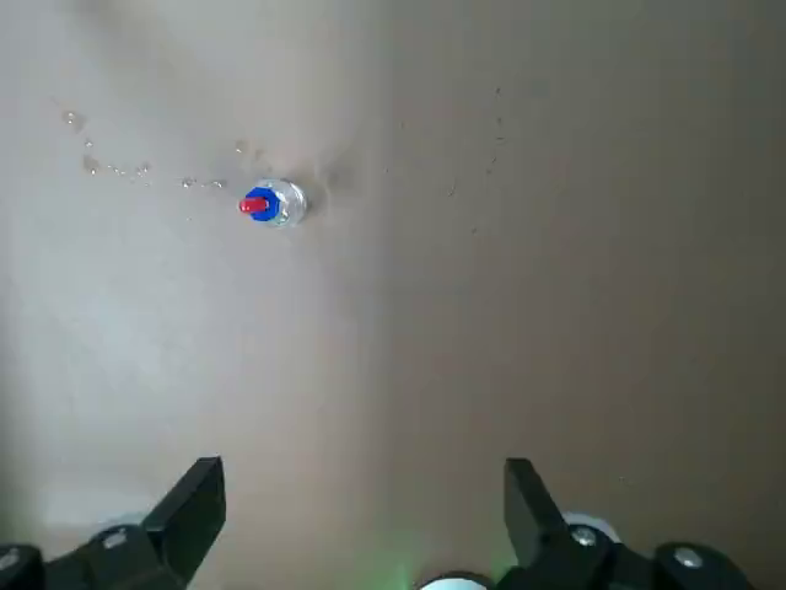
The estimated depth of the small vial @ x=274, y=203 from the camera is 49.6 cm.
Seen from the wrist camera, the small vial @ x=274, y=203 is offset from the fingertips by 11.8 cm left.
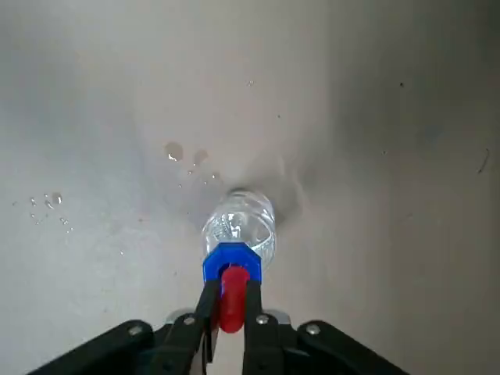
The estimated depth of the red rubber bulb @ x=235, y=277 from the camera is 15.9 cm.
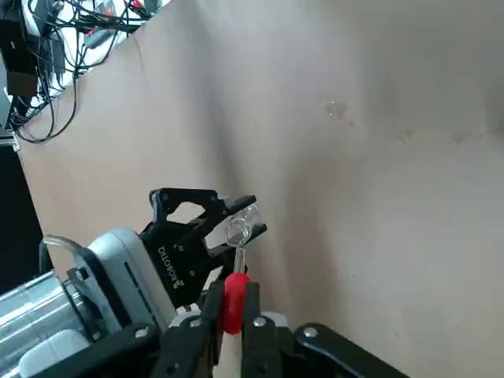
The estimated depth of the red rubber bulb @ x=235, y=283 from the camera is 15.1 cm.
